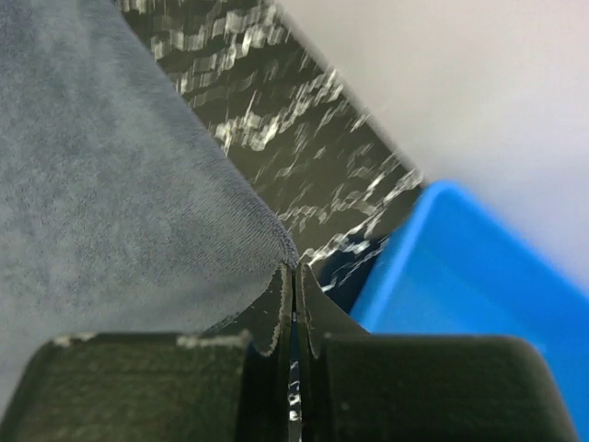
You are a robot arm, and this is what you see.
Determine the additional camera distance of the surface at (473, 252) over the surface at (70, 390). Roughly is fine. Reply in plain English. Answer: 494 mm behind.
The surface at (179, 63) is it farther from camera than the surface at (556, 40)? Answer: Yes
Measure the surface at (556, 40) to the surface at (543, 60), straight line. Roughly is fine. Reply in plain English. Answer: Straight line: 22 mm.
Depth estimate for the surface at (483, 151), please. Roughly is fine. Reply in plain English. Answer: The depth is 522 mm.
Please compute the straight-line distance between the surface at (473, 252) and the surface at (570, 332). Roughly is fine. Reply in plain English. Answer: 218 mm or so.
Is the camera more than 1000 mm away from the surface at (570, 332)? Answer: No
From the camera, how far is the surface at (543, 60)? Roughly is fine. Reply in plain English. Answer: 407 mm, roughly.
